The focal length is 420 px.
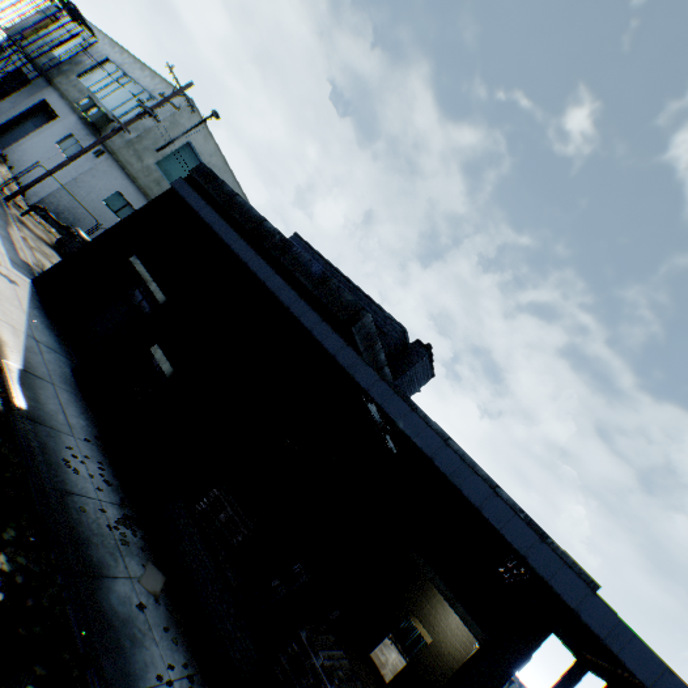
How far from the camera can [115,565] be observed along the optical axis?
7.73 metres

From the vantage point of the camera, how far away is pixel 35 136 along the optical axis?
26020 millimetres

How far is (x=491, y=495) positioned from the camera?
6569 mm

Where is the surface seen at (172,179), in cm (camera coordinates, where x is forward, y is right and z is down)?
(2546, -999, -956)

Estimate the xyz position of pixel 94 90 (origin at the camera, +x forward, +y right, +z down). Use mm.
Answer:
(27377, -15347, -15632)

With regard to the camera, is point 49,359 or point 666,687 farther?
point 49,359

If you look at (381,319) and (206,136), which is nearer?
(381,319)

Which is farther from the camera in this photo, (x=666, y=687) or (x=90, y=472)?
(x=90, y=472)

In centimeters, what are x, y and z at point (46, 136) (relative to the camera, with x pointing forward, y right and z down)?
(2569, -1719, -1198)

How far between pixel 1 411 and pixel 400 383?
10.9 meters

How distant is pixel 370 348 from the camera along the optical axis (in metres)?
11.7

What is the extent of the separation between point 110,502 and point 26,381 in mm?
3455

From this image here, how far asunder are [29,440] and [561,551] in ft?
40.3

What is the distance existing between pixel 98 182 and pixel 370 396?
2251cm

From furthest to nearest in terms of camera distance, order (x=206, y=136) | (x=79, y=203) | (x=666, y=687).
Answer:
1. (x=206, y=136)
2. (x=79, y=203)
3. (x=666, y=687)

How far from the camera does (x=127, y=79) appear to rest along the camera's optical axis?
1072 inches

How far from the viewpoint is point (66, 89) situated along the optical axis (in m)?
28.1

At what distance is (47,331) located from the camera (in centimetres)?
1289

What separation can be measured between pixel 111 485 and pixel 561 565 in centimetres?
918

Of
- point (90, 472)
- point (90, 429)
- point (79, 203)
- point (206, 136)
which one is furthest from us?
point (206, 136)

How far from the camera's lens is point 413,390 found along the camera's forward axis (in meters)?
16.2

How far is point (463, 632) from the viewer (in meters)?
16.0

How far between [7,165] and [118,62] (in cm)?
985
